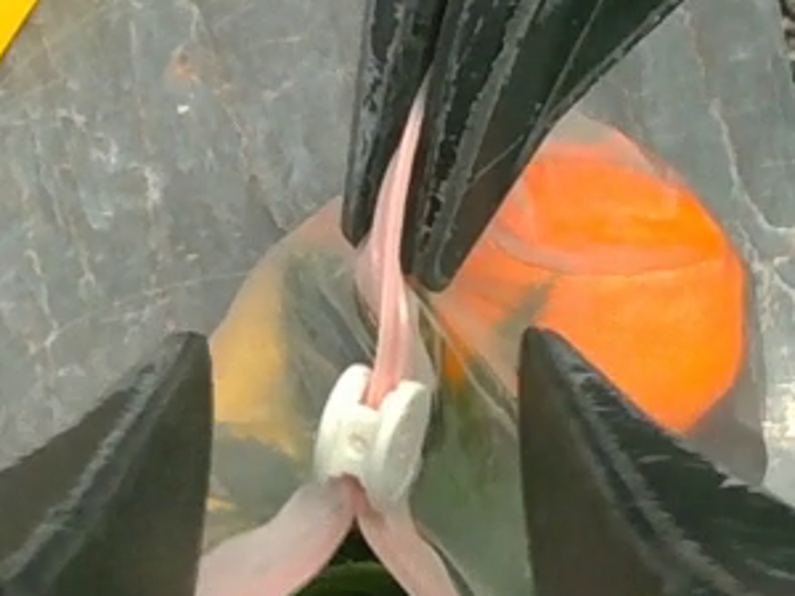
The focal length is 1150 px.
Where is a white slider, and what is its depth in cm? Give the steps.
Pixel: (369, 438)
Edge pixels: (320, 420), (419, 451)
Size in pixels = √((419 − 320)² + (451 − 420)²) = 104 px
True size ≈ 1.2 cm
Depth = focal length × true size / size in pixels = 1150 × 1.2 / 104 = 13.3 cm
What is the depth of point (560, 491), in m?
0.090
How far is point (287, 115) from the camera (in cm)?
51.0
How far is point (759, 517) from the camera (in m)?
0.085
